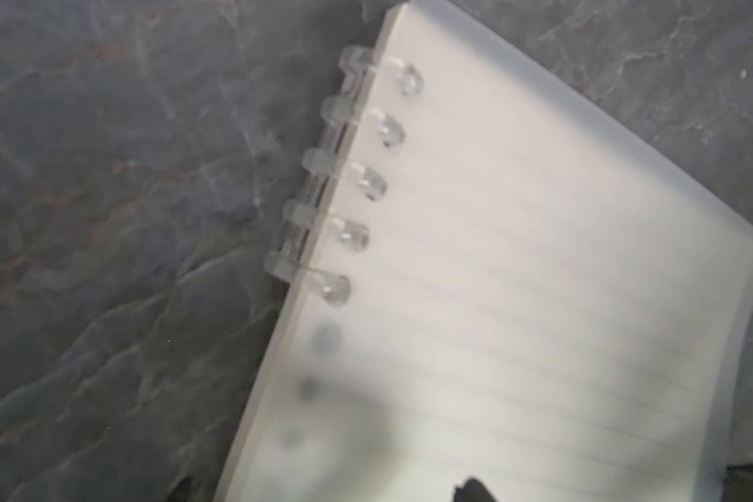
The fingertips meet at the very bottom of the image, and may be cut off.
The gripper's vertical error to the notebook at (523,281), expressed in its own frame, is 1.7 centimetres up.
I need to move sideways to line up with the notebook at (523,281), and the move is 4.4 centimetres to the right.
The axial distance from the jaws to the notebook at (523,281) is 3.9 centimetres.
